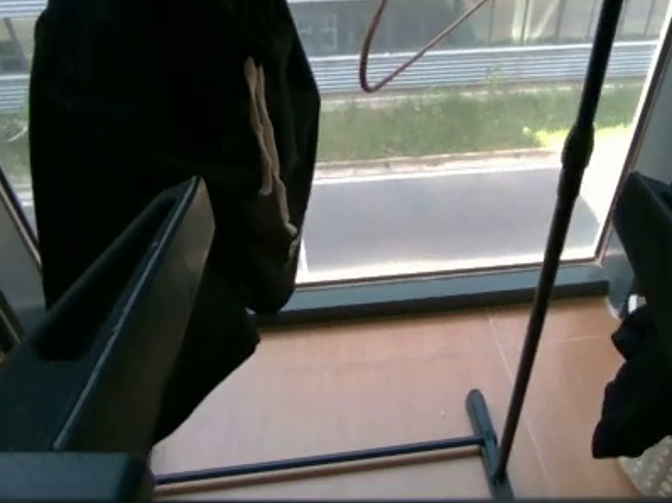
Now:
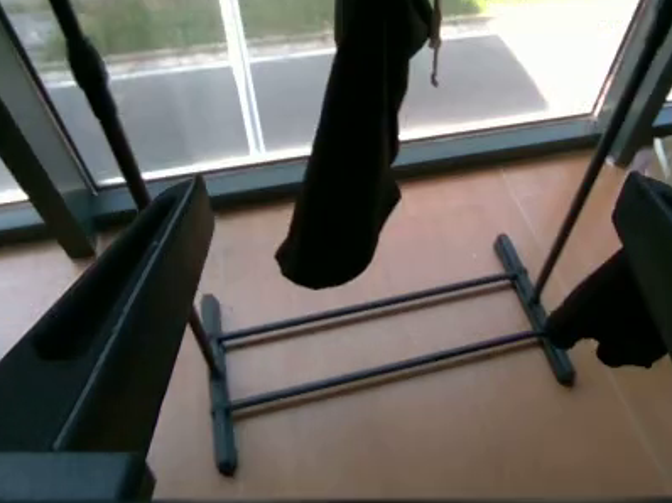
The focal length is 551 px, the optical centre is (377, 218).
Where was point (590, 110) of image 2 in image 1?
[592, 255]
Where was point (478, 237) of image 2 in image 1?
[451, 390]
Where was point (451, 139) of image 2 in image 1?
[436, 276]
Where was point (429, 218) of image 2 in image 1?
[400, 364]
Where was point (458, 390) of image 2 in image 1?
out of view
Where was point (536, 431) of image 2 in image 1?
out of view
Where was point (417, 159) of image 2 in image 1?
[395, 297]
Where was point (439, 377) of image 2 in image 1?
out of view
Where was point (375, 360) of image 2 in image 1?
out of view
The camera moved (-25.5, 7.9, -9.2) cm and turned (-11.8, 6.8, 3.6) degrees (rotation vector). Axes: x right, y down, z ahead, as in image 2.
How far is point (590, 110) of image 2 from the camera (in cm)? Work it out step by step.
In image 1: (592, 255)
Lens distortion: small
Corrected for the turn = (592, 255) rotated by (11.8, -6.8, -3.6) degrees = (519, 130)
Parallax in x = 519 − 590 = -71 px
Pixels from centre = 519 − 377 = 142 px
Depth = (focal length × move right − pixels from centre × move ahead) / parallax = (551 × (-25.5) − 142 × (-9.2)) / (-71) = (-14050.5 − (-1306.4)) / (-71) = -12744.1 / (-71) = 179.5 cm
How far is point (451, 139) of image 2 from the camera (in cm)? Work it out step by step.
In image 1: (436, 276)
Lens distortion: small
Corrected for the turn = (436, 276) rotated by (11.8, -6.8, -3.6) degrees = (370, 160)
Parallax in x = 370 − 451 = -81 px
Pixels from centre = 370 − 377 = -7 px
Depth = (focal length × move right − pixels from centre × move ahead) / parallax = (551 × (-25.5) − (-7) × (-9.2)) / (-81) = (-14050.5 − 64.4) / (-81) = -14114.9 / (-81) = 174.3 cm
